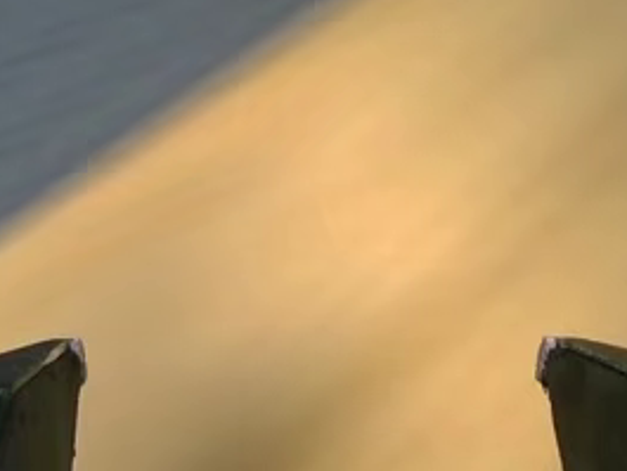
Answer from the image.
Along the viewing direction, how far away is the spot at (164, 3)?
A: 585 mm
B: 1117 mm
C: 306 mm
D: 160 mm
C
The spot at (261, 60) vs the spot at (370, 351): is the first one farther from the camera?
A: Yes
B: No
A
How far from the camera would you say the spot at (237, 65) is?
A: 342 mm
B: 527 mm
A
Which of the spot at (311, 29) and the spot at (10, 162) is the camera farther from?
A: the spot at (10, 162)
B: the spot at (311, 29)
B
Distance, the spot at (311, 29) to the spot at (10, 162)?
A: 132 mm
B: 223 mm
A
How far is the spot at (370, 351) away from the spot at (237, 65)?
A: 68 mm
B: 37 mm
C: 125 mm
C
